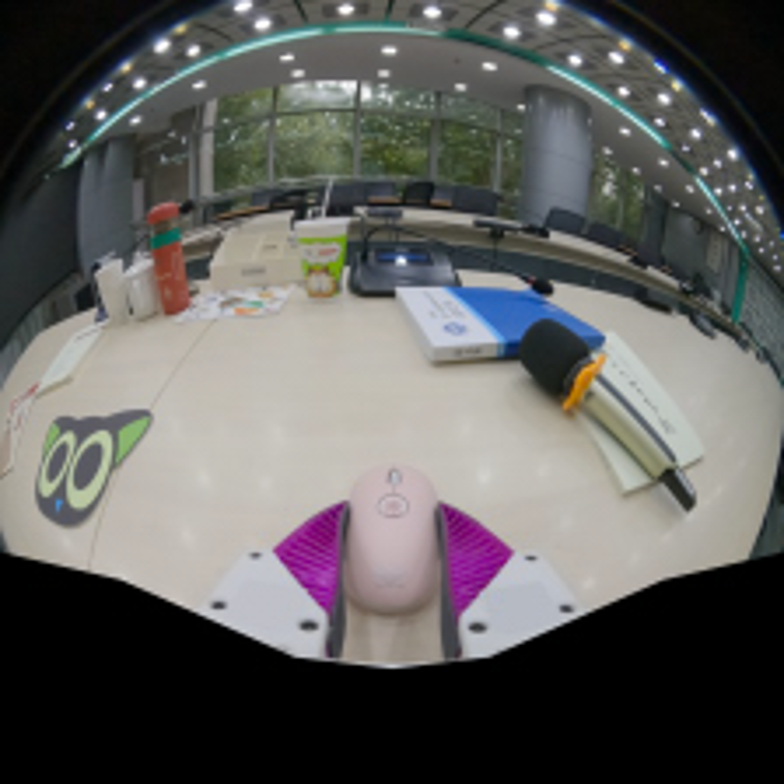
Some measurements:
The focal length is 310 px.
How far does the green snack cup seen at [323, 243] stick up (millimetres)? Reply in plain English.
As it sits, the green snack cup seen at [323, 243] is 126 mm tall.
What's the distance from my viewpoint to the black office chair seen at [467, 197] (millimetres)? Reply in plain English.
The estimated depth of the black office chair seen at [467, 197] from the camera is 2526 mm.
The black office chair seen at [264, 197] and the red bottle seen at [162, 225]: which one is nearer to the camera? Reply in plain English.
Of the black office chair seen at [264, 197] and the red bottle seen at [162, 225], the camera is closer to the red bottle.
